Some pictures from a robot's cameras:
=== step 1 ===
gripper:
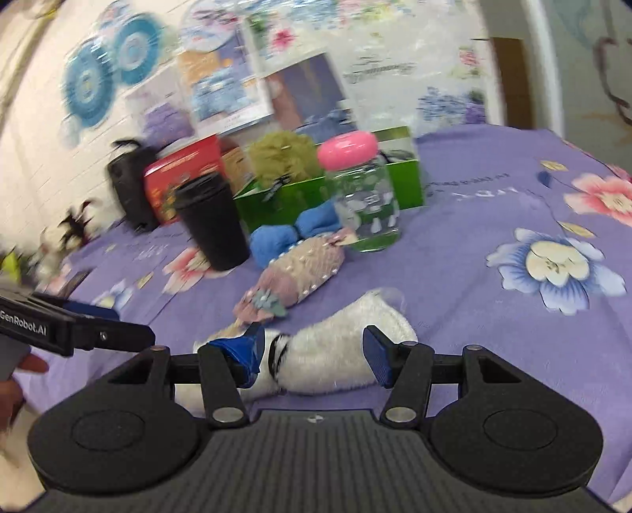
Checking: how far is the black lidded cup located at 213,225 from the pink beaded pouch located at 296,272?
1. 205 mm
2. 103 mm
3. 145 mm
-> 3
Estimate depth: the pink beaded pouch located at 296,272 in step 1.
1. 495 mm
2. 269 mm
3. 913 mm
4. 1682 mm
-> 2
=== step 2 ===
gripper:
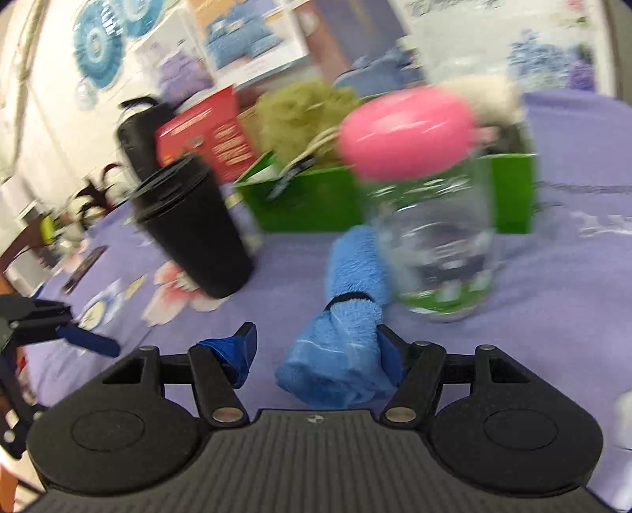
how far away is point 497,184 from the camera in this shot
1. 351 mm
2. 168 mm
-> 2
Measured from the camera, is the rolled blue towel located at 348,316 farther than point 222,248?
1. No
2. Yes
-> 1
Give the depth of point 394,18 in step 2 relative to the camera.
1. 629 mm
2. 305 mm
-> 2
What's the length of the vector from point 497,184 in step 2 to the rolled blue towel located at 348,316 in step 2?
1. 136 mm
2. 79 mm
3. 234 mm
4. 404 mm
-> 1
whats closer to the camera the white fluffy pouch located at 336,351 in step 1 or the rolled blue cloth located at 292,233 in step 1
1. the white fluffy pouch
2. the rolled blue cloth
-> 1
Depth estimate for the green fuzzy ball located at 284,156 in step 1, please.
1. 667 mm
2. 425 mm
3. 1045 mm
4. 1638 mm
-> 2
